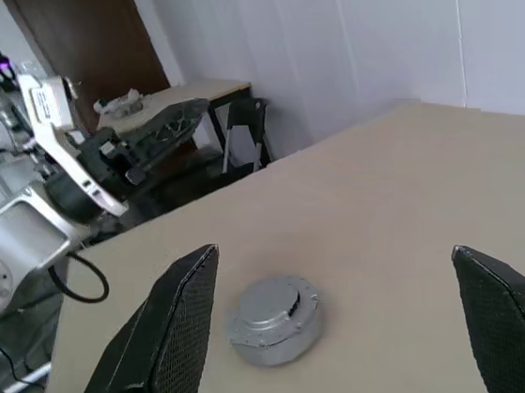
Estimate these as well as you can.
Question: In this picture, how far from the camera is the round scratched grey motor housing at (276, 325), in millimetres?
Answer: 294 millimetres

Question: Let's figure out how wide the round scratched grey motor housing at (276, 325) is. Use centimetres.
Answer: 8.2 centimetres

